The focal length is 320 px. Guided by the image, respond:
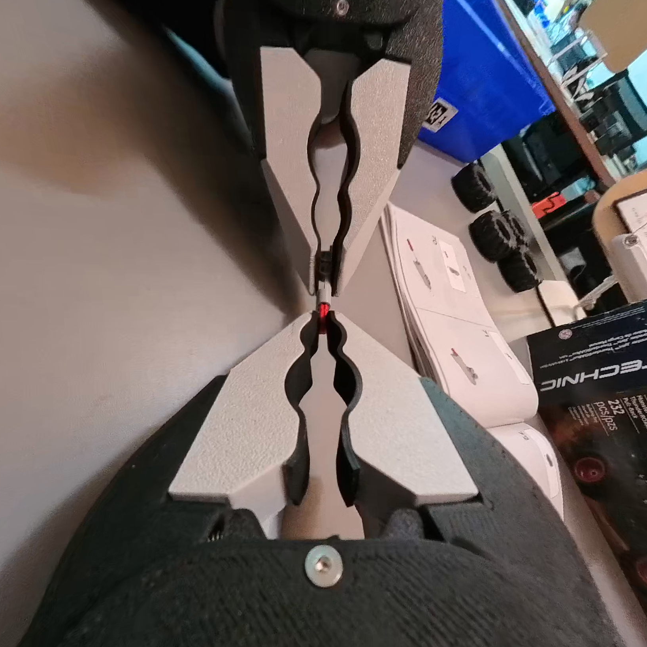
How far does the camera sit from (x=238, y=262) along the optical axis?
0.170 meters

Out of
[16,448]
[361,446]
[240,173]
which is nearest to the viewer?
[361,446]

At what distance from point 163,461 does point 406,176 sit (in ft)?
1.124

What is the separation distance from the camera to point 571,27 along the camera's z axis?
14.554 ft

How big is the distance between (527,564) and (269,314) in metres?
0.140

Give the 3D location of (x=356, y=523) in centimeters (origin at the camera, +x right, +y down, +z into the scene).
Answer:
(1.6, 9.8, 14.7)

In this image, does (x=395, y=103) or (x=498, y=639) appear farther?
(x=395, y=103)

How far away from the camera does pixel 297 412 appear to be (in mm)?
78

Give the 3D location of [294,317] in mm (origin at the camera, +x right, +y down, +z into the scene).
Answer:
(-16, -2, 177)

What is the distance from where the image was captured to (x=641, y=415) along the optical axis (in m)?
0.252

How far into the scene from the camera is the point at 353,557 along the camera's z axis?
48mm

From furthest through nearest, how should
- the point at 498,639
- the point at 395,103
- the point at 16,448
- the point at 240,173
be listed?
the point at 240,173 → the point at 395,103 → the point at 16,448 → the point at 498,639

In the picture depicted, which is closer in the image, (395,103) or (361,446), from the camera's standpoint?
(361,446)

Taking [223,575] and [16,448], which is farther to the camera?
[16,448]

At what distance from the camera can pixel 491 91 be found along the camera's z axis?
1.145 ft

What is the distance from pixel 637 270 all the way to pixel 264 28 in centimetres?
40.7

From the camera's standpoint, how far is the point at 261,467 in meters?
0.067

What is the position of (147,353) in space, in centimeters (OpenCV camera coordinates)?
(-7.0, 1.3, 12.6)

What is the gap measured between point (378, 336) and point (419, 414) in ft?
0.435

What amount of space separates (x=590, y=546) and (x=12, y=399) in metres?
0.406

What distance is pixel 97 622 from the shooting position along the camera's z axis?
41 millimetres

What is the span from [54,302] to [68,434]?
0.048m

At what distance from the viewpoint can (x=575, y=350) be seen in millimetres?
309
